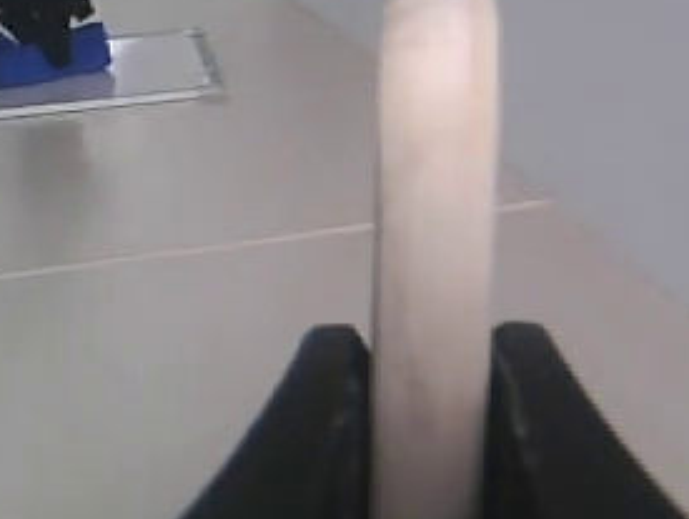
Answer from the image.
Q: For the surface at (537,16) and the surface at (632,61), which is farther from the camera?
A: The surface at (537,16).
Q: Camera-to-surface at (404,78) range? Measure in cm.
A: Roughly 10 centimetres.
Q: Which sits in front relative to the camera, the surface at (254,354) or the surface at (299,407)?
A: The surface at (299,407).
Q: From where this photo was taken, how far away is the surface at (635,221)? Measure in cm.
A: Roughly 67 centimetres.
Q: Depth to the surface at (93,231), please. Measure in cm.
A: Roughly 81 centimetres.
Q: How far do you reckon the surface at (93,231) is from the surface at (537,16)? Measure in cm.
A: Roughly 32 centimetres.
